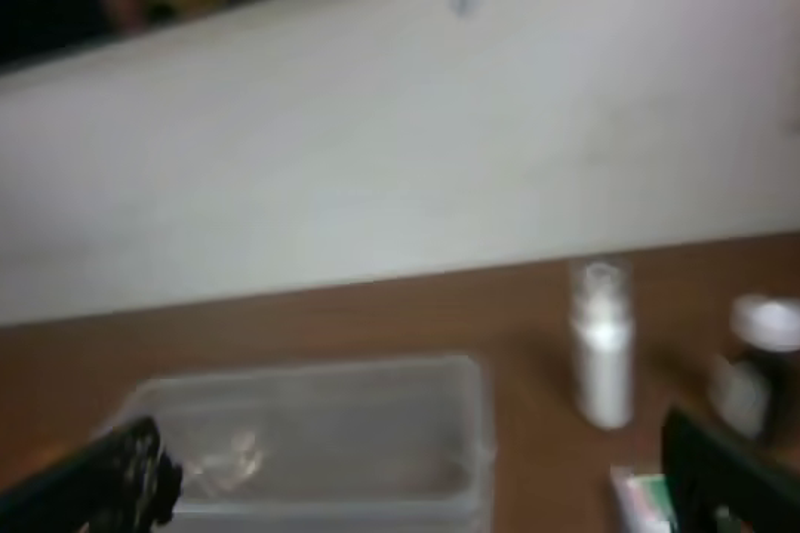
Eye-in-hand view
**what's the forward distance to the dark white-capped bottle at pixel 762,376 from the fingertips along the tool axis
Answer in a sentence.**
In the pointing direction, the distance still to close between the jaws and the dark white-capped bottle at pixel 762,376 is 206 mm.

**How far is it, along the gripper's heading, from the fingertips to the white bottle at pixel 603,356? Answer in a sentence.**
Only counting the approach direction, the white bottle at pixel 603,356 is forward of the fingertip plane by 236 mm.

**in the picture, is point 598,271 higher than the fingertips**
Yes.

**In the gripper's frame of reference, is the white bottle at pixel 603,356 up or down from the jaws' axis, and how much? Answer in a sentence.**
The up/down offset of the white bottle at pixel 603,356 from the tool axis, in the tool frame, is 146 mm down.

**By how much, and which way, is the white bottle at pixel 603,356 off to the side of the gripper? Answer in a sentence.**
To be in line with the white bottle at pixel 603,356, the fingertips should slide 161 mm right.

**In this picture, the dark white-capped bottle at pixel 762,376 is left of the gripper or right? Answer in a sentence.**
Relative to my fingers, the dark white-capped bottle at pixel 762,376 is on my right.

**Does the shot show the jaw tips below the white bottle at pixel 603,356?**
Yes.

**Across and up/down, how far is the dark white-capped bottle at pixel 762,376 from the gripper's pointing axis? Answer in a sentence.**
The in-plane displacement from the gripper axis to the dark white-capped bottle at pixel 762,376 amounts to 263 mm right and 143 mm down.

